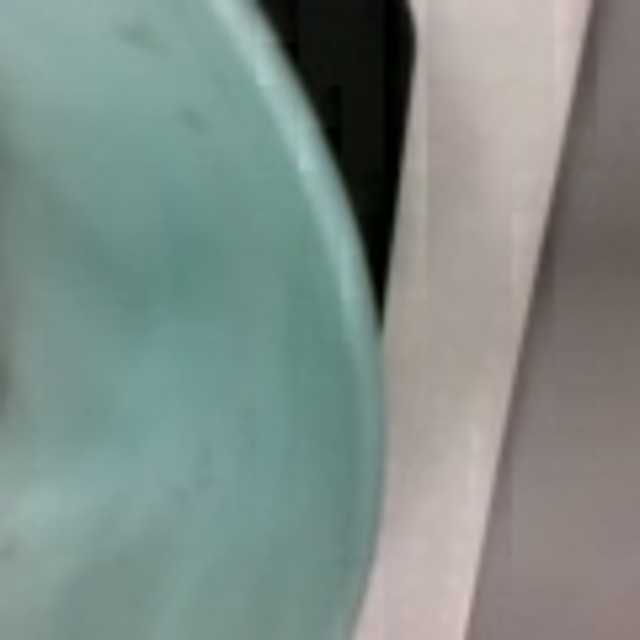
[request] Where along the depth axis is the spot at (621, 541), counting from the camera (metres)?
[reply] 0.162 m
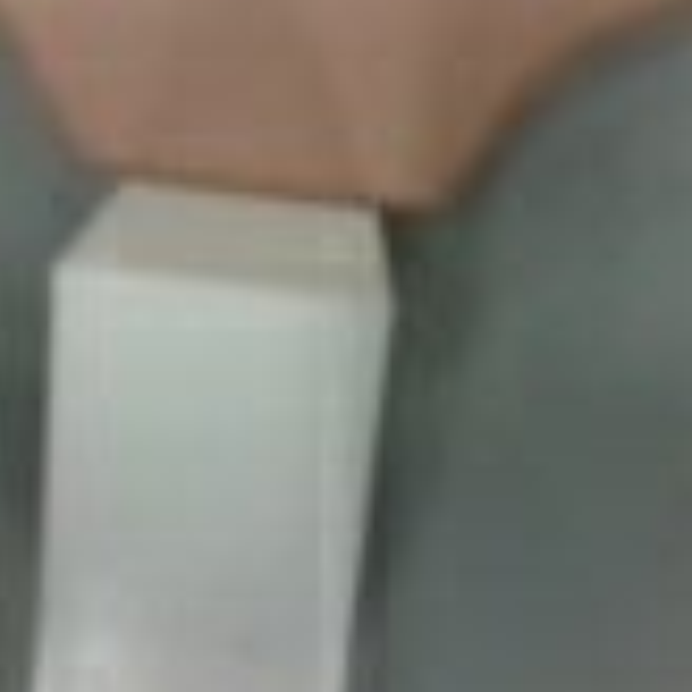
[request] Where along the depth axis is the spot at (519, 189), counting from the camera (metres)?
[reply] 0.113 m
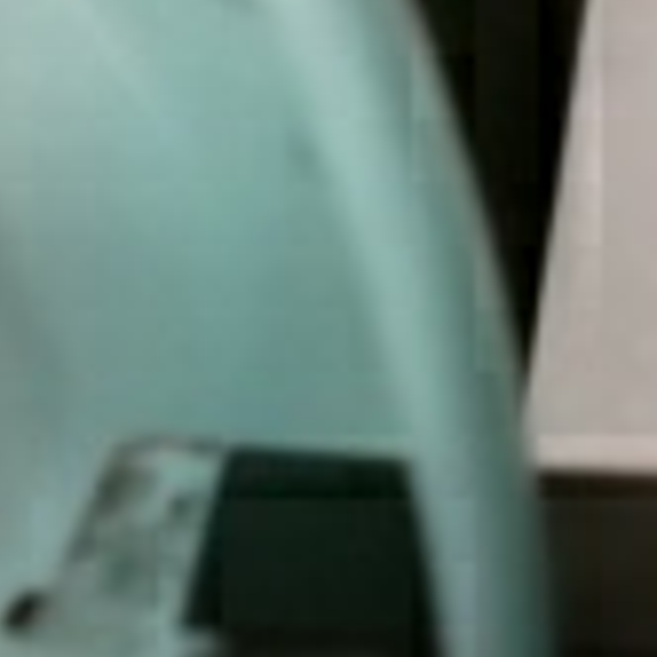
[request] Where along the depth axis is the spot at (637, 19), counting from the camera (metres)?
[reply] 0.096 m
